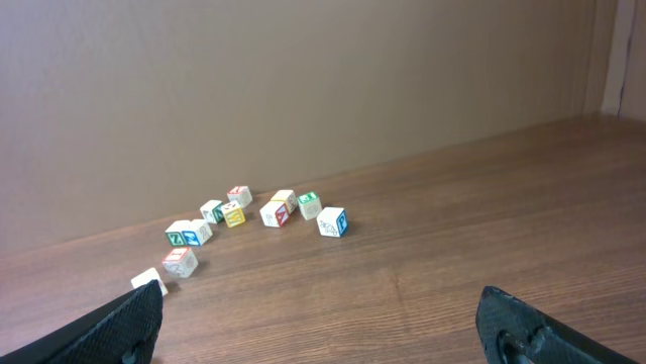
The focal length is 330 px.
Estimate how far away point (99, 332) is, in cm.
6.9
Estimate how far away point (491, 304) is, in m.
0.088
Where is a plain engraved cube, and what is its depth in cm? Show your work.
Location: (333, 217)
Edge pixels: (317, 222), (347, 222)
Apparent size = 347 - 317 = 30 px
Physical size ≈ 4.2 cm
Depth = focal length × physical size / apparent size = 330 × 4.2 / 30 = 46.2 cm
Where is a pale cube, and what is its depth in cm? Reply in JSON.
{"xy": [238, 195], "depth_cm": 59.8}
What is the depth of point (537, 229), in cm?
37.2
